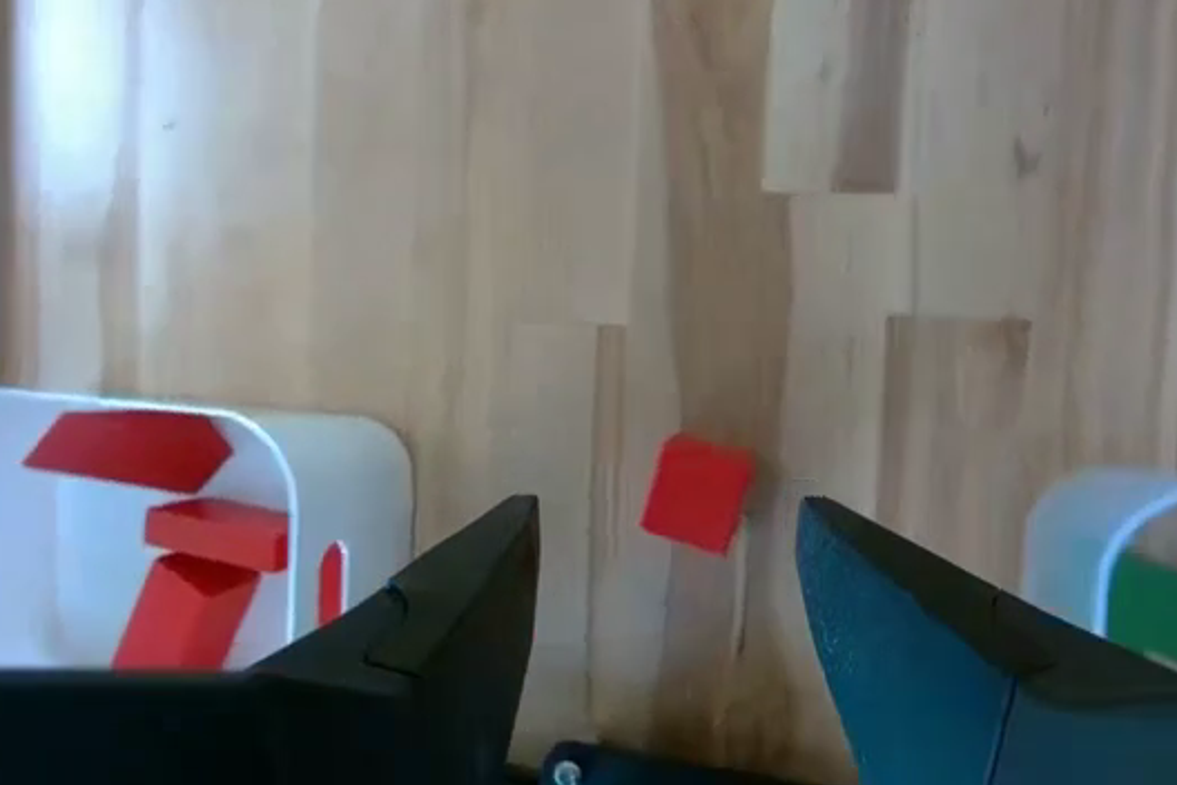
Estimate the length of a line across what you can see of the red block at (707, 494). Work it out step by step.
Actual size ≈ 3.1 cm
Edges: (651, 478), (743, 505)
Size in pixels = sqrt((743 - 651)^2 + (505 - 478)^2) = 96 px
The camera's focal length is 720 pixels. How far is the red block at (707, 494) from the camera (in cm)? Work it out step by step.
Depth = focal length * actual size / size in pixels = 720 * 3.1 / 96 = 23.2 cm
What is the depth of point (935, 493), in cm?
24.2
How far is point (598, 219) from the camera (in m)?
0.264
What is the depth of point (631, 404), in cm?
26.5
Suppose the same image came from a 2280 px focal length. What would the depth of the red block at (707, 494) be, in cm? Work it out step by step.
Depth = focal length * actual size / size in pixels = 2280 * 3.1 / 96 = 73.6 cm
